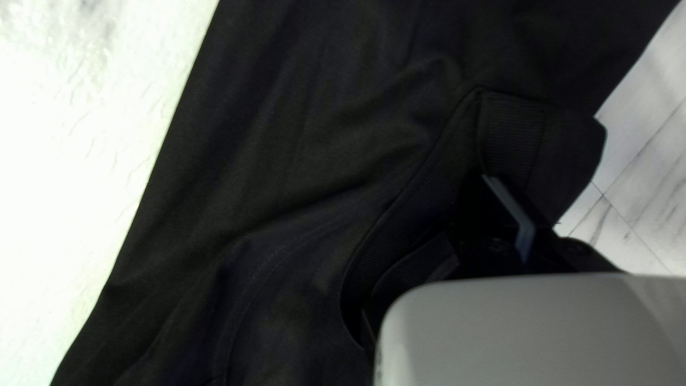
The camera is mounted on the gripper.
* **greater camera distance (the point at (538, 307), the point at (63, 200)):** The point at (63, 200)
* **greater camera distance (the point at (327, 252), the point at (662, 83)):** The point at (662, 83)
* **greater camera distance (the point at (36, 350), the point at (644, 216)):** The point at (644, 216)
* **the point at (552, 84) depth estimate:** 178 millimeters
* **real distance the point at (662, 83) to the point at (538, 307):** 239 millimeters
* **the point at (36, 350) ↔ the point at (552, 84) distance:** 265 millimeters
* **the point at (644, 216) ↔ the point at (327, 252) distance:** 244 millimeters
